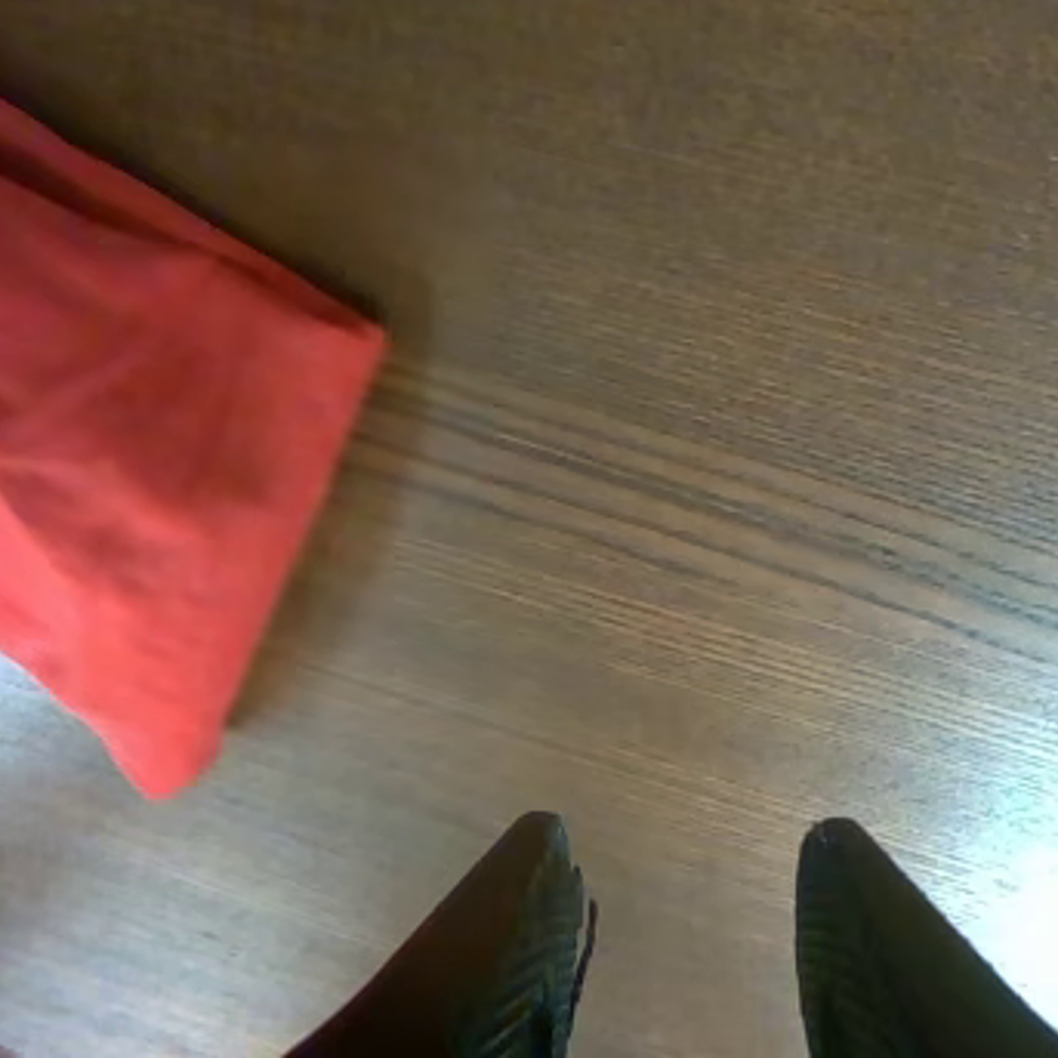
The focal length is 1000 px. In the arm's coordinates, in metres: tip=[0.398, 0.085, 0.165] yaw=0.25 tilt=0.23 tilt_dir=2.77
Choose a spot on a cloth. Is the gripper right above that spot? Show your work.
Cloth: at (35, 368)
Spot straight below the gripper: (811, 441)
Offset right in the picture ≈ -0.206 m
Offset up in the picture ≈ 0.017 m
Picture right, in the arm's axes = (cos(yaw), sin(yaw)) = (cos(0.25), sin(0.25)) = (0.969, 0.247)
Picture up, in the arm's axes = (-sin(yaw), cos(yaw)) = (-0.247, 0.969)
Move = offset right * picture right + offset up * picture up = -0.206 * (0.969, 0.247) + 0.017 * (-0.247, 0.969) = (-0.204, -0.034) m
Goal = tip + move = (0.398, 0.085) + (-0.204, -0.034) = (0.194, 0.051) m
Distance to move = sqrt((-0.204)^2 + (-0.034)^2) = 0.207 m
Lined up (within 0.02 m)? 0.207 >= 0.02, so no
